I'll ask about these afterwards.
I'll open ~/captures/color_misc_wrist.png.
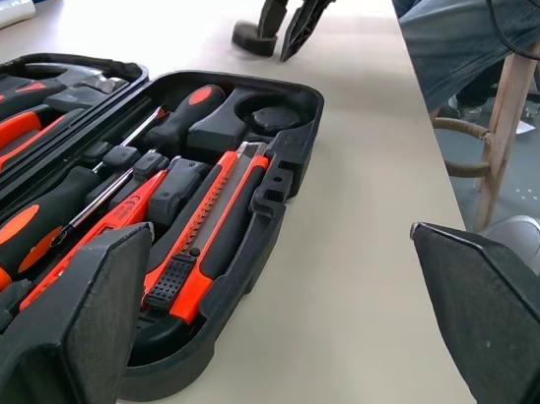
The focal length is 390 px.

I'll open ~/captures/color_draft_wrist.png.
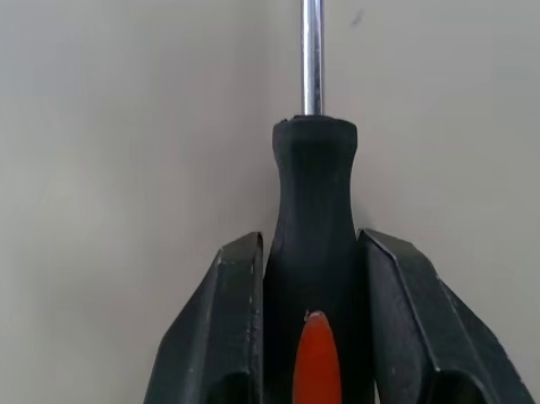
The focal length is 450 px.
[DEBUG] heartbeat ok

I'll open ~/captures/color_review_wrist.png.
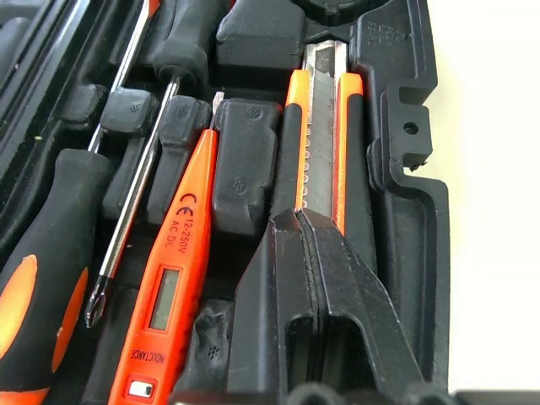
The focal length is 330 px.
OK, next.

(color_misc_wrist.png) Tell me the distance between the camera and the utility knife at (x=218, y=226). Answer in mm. 187 mm
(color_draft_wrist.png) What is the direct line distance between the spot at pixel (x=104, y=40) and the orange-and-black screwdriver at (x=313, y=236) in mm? 62 mm
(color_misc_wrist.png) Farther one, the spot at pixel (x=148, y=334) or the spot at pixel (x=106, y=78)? the spot at pixel (x=106, y=78)
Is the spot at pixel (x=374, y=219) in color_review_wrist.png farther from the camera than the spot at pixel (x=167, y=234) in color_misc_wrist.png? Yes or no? no
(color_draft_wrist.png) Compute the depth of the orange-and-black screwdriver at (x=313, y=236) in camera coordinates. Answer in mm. 83 mm
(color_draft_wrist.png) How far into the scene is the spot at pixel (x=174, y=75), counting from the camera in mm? 98 mm
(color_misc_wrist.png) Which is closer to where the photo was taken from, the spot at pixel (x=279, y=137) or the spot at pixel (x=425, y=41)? the spot at pixel (x=279, y=137)
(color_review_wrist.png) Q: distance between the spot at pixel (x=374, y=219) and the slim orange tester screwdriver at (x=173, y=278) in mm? 63 mm
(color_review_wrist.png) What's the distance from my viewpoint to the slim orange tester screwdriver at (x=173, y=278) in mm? 95 mm
